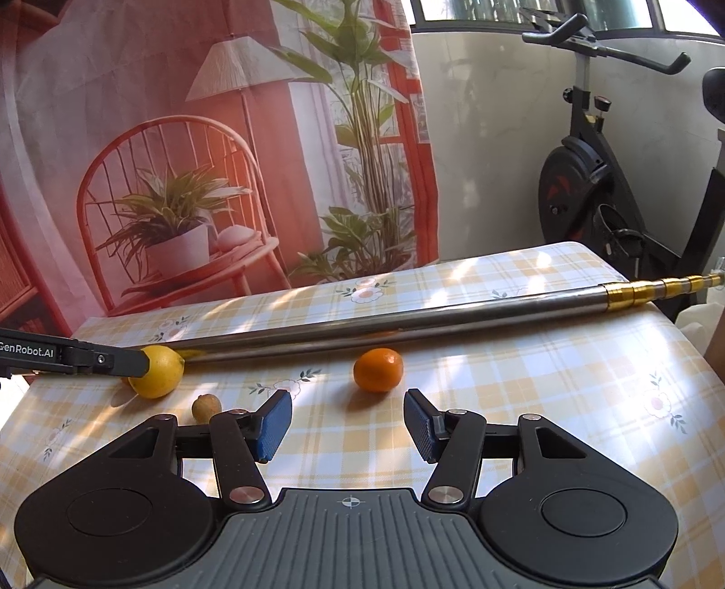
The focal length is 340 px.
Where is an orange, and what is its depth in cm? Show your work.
Position in the image: (378, 369)
Endpoints: (353, 370), (403, 370)
Apparent span = 403 − 353 = 50 px
Physical span ≈ 4.0 cm
Depth = focal length × physical span / apparent span = 340 × 4.0 / 50 = 27.2 cm
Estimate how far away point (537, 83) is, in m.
0.931
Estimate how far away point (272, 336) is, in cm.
32.3
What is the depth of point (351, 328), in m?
0.311
